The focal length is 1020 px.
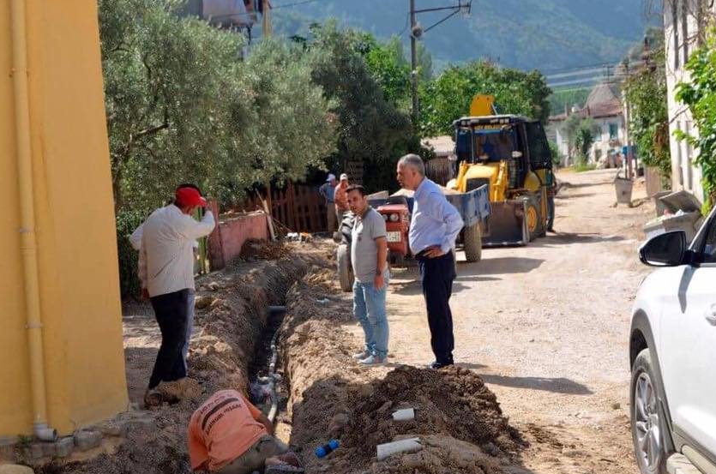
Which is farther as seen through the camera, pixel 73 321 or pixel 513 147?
pixel 513 147

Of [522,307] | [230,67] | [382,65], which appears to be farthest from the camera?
[382,65]

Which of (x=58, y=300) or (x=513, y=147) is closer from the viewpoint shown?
(x=58, y=300)

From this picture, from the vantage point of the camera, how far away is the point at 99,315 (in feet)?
25.7

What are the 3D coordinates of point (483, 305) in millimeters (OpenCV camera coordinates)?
(1781, 976, 14501)

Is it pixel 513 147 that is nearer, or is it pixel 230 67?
pixel 230 67

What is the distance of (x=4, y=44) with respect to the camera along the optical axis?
277 inches

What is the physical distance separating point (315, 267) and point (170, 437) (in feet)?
43.1

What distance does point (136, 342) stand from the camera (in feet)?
39.7

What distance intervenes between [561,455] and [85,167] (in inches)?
161

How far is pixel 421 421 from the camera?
656 cm

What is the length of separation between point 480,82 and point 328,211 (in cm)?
2698

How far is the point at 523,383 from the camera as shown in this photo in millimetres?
9249

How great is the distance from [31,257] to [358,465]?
269 centimetres

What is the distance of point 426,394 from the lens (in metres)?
7.18

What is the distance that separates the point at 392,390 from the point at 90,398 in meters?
2.27

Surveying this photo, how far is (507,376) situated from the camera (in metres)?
9.63

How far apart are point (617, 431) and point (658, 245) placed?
236 cm

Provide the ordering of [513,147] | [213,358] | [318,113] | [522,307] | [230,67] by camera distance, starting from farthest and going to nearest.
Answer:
[318,113]
[513,147]
[230,67]
[522,307]
[213,358]

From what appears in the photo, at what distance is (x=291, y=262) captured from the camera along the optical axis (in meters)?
21.2

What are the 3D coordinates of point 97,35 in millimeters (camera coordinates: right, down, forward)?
(-2104, -1626, 8256)

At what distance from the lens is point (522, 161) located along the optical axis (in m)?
23.6

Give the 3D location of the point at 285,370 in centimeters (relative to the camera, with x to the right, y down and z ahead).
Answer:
(-89, 163, 1239)
